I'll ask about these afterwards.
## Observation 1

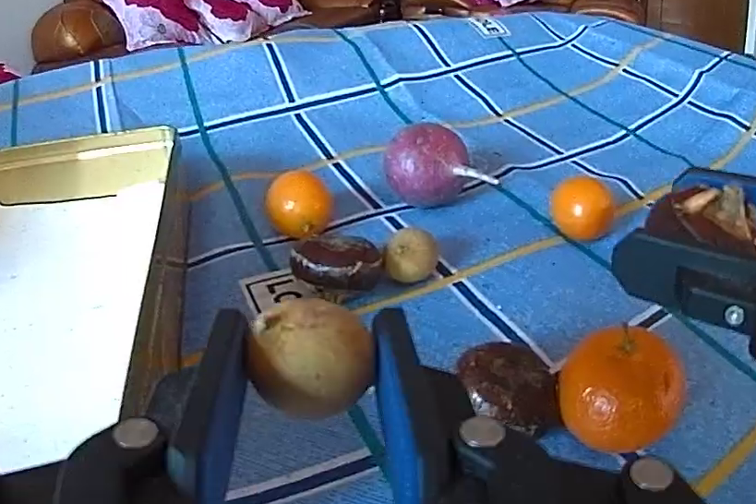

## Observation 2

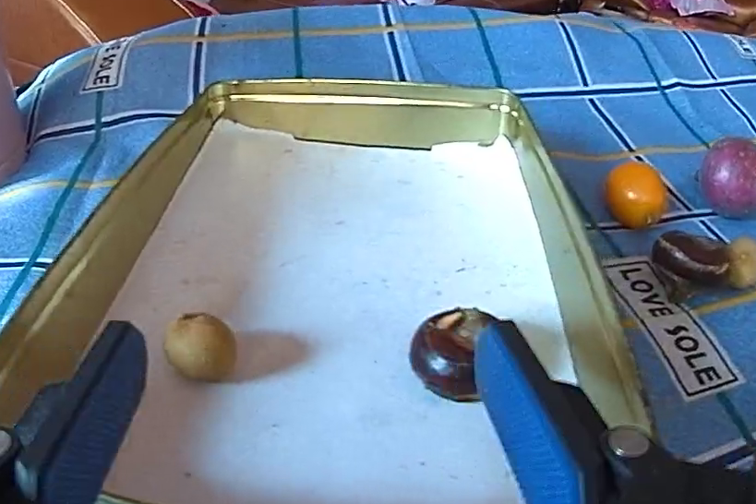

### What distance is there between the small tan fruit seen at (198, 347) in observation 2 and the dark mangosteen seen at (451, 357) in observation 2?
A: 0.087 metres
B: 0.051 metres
A

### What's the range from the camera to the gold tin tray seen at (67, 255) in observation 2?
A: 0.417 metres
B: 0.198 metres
B

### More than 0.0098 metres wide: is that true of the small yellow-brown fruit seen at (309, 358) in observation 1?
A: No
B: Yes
B

